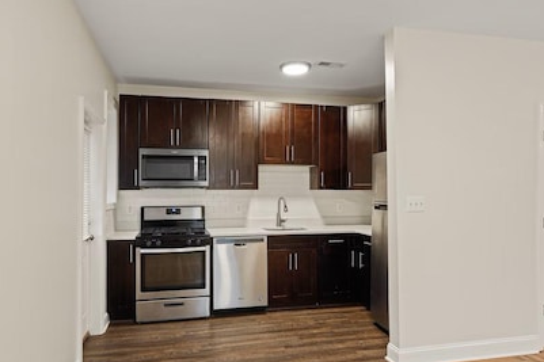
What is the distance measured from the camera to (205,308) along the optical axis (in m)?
3.82

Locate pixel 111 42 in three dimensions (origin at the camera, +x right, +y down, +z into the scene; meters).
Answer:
(-1.36, -1.16, 3.06)

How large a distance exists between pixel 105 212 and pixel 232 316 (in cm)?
175

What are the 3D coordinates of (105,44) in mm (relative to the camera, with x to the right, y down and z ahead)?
(-1431, -1159, 3080)

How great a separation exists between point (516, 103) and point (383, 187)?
123 cm

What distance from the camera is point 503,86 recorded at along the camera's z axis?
3.18 m

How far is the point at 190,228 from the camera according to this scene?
14.1 ft

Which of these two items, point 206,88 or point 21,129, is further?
point 206,88

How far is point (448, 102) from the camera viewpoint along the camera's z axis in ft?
9.93

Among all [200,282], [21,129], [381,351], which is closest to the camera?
[21,129]

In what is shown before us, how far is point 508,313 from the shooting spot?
3096 millimetres

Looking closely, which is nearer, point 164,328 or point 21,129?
point 21,129

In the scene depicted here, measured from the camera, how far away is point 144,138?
409cm

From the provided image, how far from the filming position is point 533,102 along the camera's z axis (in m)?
3.25

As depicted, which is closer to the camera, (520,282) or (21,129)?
(21,129)

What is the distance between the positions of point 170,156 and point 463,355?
3380 millimetres

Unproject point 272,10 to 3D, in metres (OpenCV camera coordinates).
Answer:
(-0.01, -1.17, 2.59)

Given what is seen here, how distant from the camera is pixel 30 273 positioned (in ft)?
5.51

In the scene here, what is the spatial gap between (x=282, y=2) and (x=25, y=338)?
2437mm

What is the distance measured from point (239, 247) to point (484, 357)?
240 cm

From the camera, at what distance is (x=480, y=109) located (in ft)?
10.2

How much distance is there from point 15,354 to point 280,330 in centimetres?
247

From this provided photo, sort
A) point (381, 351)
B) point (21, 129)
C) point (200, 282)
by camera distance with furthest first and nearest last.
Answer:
point (200, 282), point (381, 351), point (21, 129)
